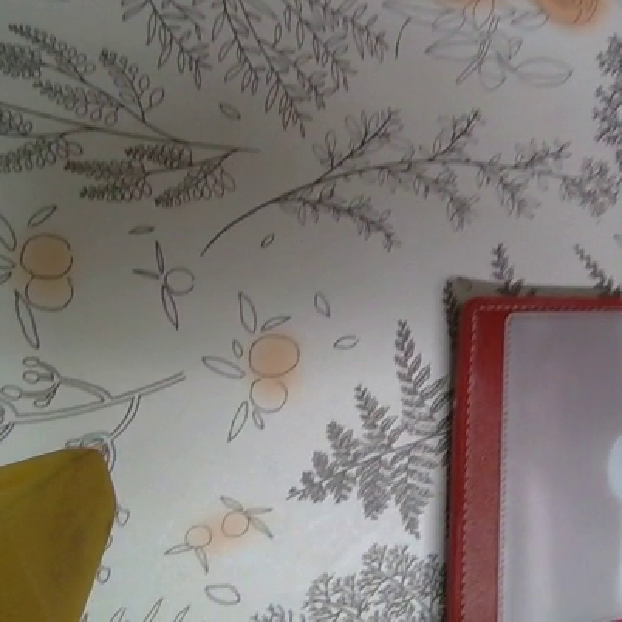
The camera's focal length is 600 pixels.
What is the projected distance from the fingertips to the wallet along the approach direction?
7.9 cm

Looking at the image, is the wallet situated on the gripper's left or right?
right

